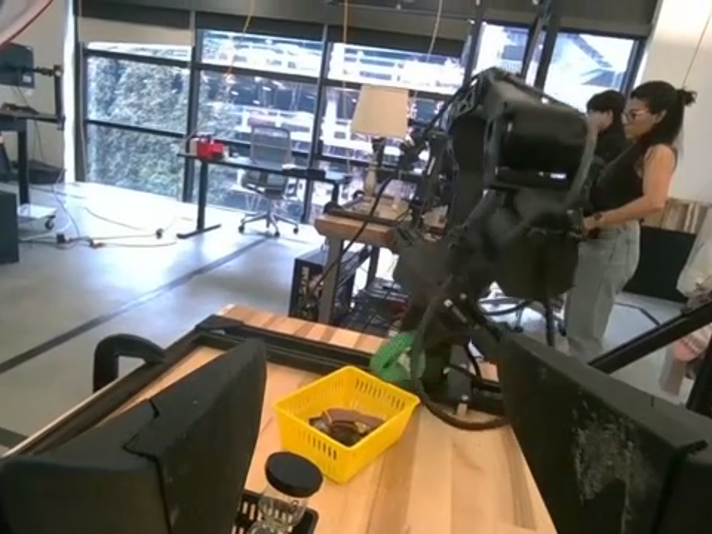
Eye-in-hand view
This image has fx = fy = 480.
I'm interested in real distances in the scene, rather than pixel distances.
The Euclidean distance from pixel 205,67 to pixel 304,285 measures 3.15 m.
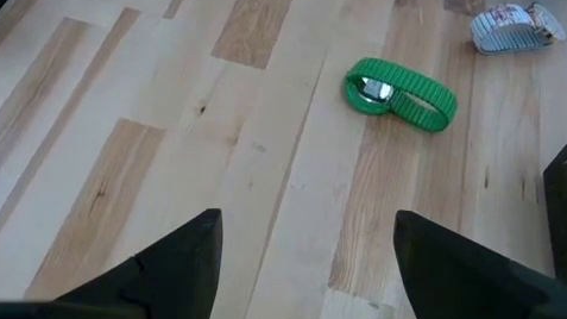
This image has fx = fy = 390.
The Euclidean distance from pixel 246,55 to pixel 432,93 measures 0.15 m.
